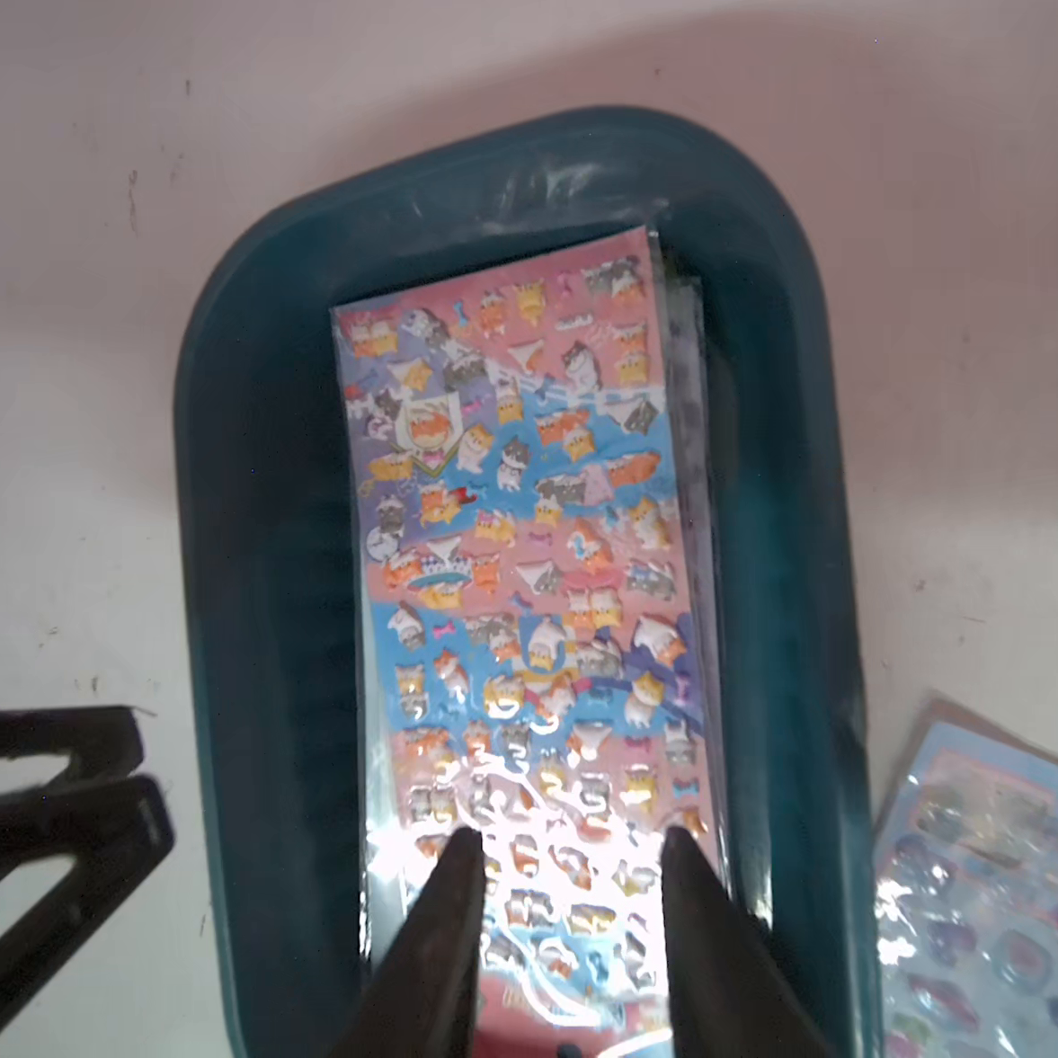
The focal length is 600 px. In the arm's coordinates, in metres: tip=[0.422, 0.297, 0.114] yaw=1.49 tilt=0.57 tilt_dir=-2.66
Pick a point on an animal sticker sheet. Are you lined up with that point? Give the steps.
Animal sticker sheet: pixel (527, 539)
Spot straight below the gripper: (661, 716)
Error right in the image: about -0.039 m
Error up in the image: about 0.046 m
Image right, in the arm's axes = (cos(yaw), sin(yaw)) = (cos(1.49), sin(1.49)) = (0.081, 0.997)
Image up, in the arm's axes = (-sin(yaw), cos(yaw)) = (-0.997, 0.081)
Move = error right * image right + error up * image up = -0.039 * (0.081, 0.997) + 0.046 * (-0.997, 0.081) = (-0.049, -0.035) m
New position = tip + move = (0.422, 0.297) + (-0.049, -0.035) = (0.373, 0.262) m
Distance to move = sqrt((-0.049)^2 + (-0.035)^2) = 0.060 m
Lined up (within 0.02 m)? 0.060 >= 0.02, so no
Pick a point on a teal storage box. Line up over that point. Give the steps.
Teal storage box: pixel (236, 502)
Spot straight below the gripper: (661, 716)
Error right in the image: about -0.119 m
Error up in the image: about 0.056 m
Image right, in the arm's axes = (cos(yaw), sin(yaw)) = (cos(1.49), sin(1.49)) = (0.081, 0.997)
Image up, in the arm's axes = (-sin(yaw), cos(yaw)) = (-0.997, 0.081)
Move = error right * image right + error up * image up = -0.119 * (0.081, 0.997) + 0.056 * (-0.997, 0.081) = (-0.065, -0.114) m
New position = tip + move = (0.422, 0.297) + (-0.065, -0.114) = (0.357, 0.183) m
Distance to move = sqrt((-0.065)^2 + (-0.114)^2) = 0.131 m
Lined up to begin with (within 0.02 m)? 0.131 >= 0.02, so no
